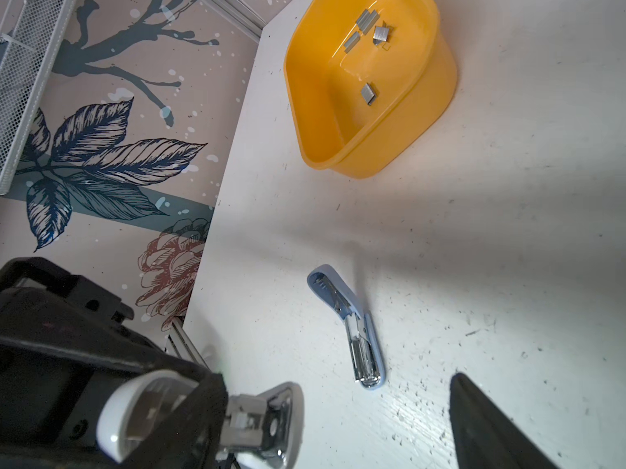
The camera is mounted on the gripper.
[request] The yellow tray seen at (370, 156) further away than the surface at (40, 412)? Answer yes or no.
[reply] Yes
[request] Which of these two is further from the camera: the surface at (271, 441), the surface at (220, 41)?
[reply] The surface at (220, 41) is further.
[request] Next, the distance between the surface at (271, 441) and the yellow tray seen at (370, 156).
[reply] Just about 8.4 inches.
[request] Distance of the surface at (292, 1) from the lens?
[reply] The surface at (292, 1) sits about 23.4 inches away.
